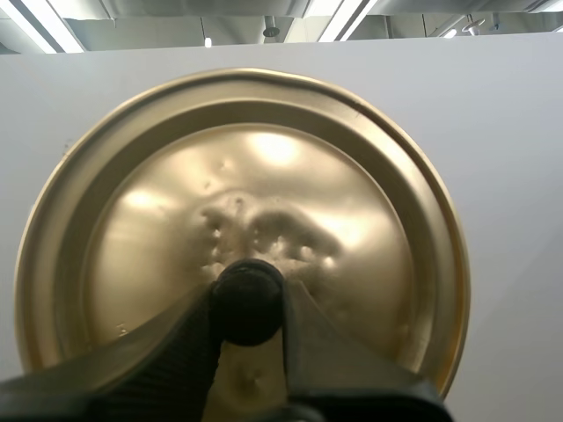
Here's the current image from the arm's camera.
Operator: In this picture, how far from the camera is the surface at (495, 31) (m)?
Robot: 3.240 metres
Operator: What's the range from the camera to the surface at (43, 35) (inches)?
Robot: 81.7 inches
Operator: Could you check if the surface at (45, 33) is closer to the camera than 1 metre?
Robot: no
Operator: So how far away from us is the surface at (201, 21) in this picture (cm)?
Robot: 267.5 centimetres
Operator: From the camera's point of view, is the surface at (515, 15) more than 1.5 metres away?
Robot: yes
